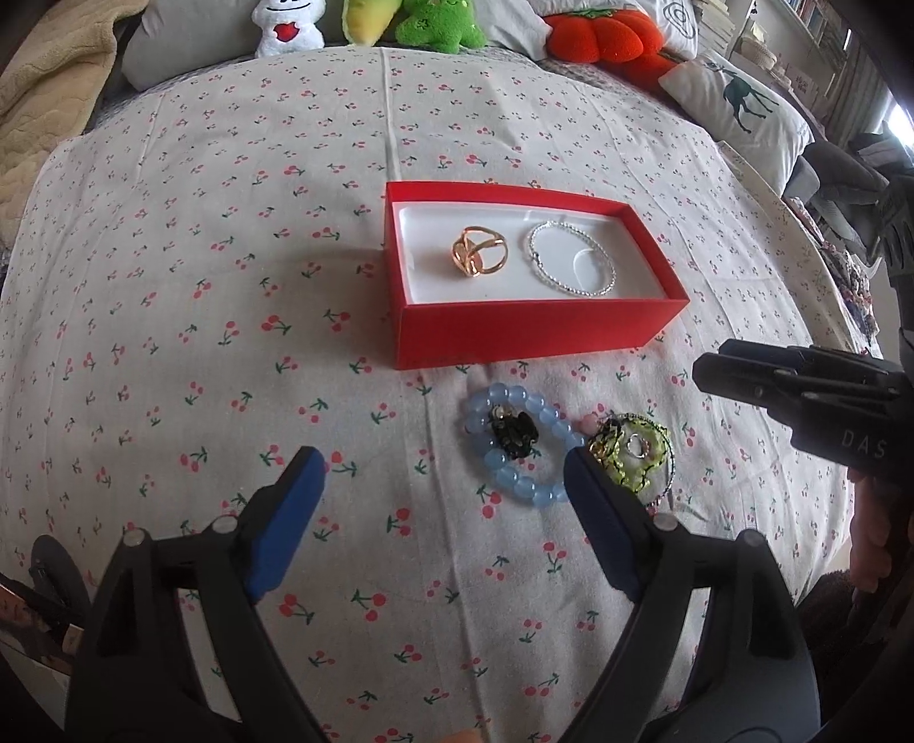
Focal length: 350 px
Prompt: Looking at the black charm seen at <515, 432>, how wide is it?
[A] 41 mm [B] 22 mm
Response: [B]

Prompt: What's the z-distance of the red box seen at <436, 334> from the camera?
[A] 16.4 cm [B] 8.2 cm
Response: [A]

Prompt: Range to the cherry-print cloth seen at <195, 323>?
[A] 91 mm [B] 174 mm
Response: [B]

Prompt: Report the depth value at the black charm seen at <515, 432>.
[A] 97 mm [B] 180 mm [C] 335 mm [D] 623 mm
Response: [B]

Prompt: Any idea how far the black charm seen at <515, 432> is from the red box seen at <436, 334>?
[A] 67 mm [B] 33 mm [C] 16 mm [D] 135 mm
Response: [A]

